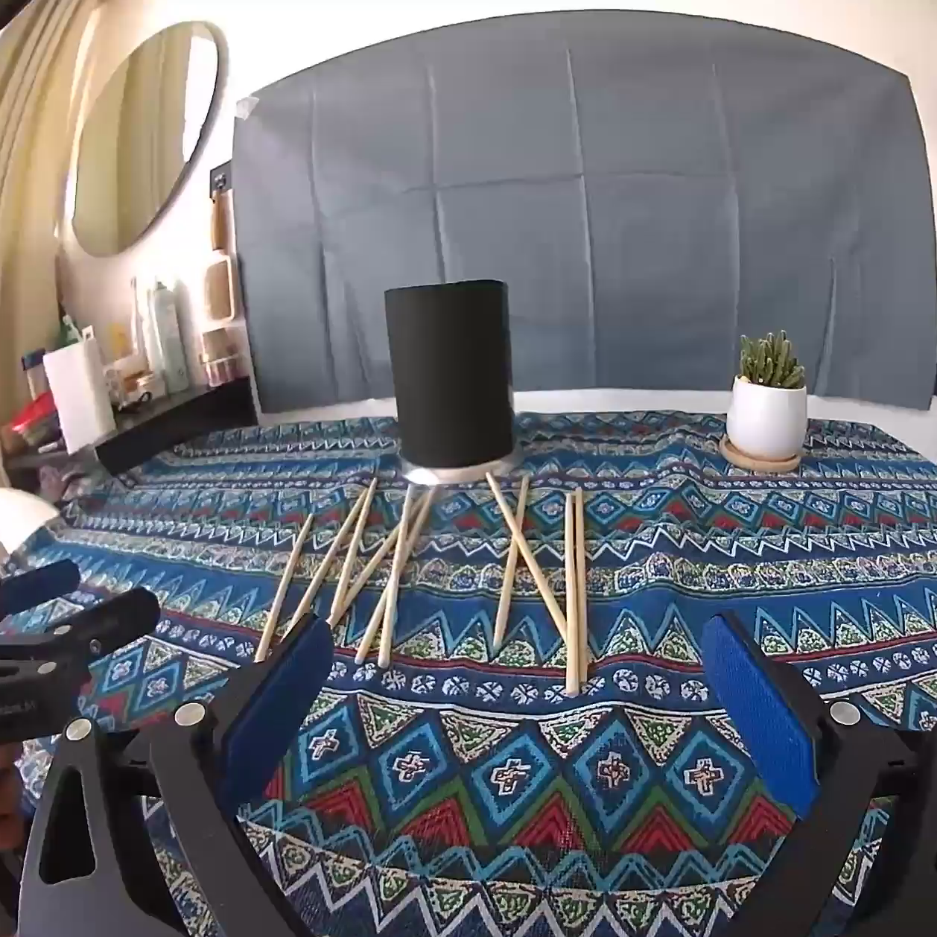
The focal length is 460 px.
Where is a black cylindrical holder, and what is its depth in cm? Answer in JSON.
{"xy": [448, 334], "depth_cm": 33.6}
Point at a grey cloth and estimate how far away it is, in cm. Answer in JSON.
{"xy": [667, 185], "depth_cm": 48.9}
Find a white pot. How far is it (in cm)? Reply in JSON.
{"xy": [766, 421], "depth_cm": 34.9}
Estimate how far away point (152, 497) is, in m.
0.396
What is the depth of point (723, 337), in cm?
56.3
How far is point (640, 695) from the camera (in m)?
0.163
